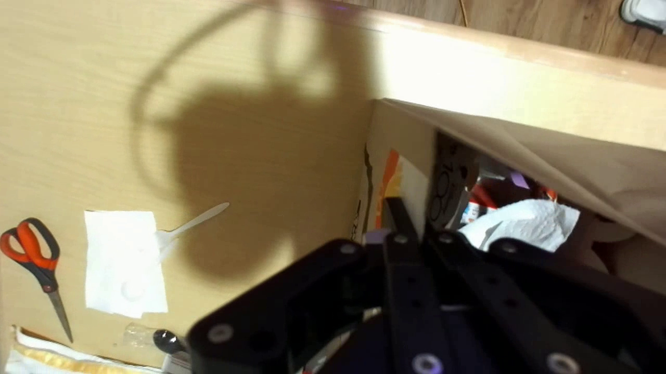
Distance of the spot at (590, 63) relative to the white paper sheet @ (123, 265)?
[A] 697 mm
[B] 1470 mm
A
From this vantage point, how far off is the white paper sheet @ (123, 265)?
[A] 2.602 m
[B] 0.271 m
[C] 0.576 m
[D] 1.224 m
C
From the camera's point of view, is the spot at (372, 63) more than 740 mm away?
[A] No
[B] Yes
A
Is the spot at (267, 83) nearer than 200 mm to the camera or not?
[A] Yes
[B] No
B
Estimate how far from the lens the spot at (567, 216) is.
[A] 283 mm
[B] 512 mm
A
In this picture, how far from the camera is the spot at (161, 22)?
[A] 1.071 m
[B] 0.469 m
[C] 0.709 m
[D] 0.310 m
B
